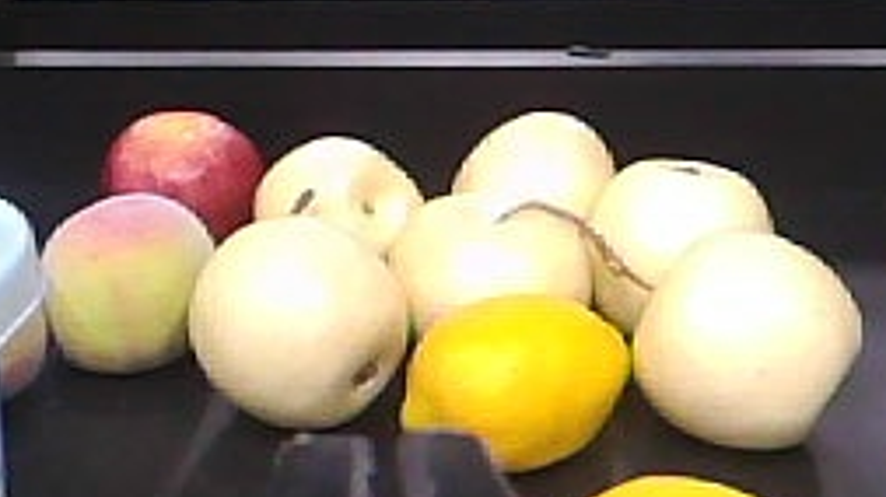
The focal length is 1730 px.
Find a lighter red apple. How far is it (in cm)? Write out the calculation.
Location: (124, 257)
Endpoints: (127, 194), (127, 372)
Span in pixels = 372 - 194 = 178 px
Actual span ~ 7.7 cm
Depth = focal length * actual span / span in pixels = 1730 * 7.7 / 178 = 74.8 cm
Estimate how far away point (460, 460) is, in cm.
11.4
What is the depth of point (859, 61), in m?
0.864
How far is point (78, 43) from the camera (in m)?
1.010
